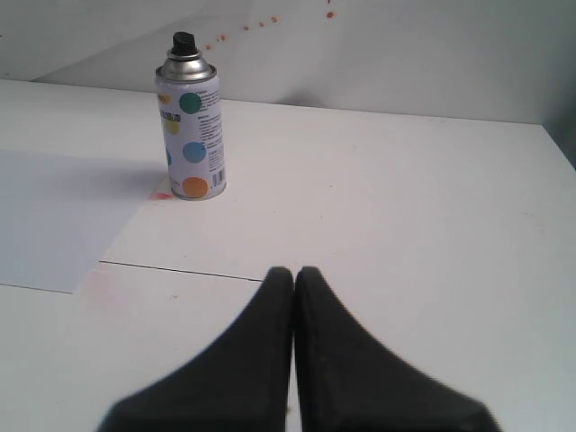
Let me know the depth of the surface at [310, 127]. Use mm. 656 mm.
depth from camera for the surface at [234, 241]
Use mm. 426 mm.
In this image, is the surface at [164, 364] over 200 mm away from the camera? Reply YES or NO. YES.
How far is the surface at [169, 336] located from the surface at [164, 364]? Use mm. 24 mm.
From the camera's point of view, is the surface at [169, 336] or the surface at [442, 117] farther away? The surface at [442, 117].
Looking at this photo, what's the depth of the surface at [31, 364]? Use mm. 306 mm.
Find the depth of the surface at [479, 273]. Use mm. 399 mm.
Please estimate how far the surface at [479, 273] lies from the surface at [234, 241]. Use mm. 225 mm.
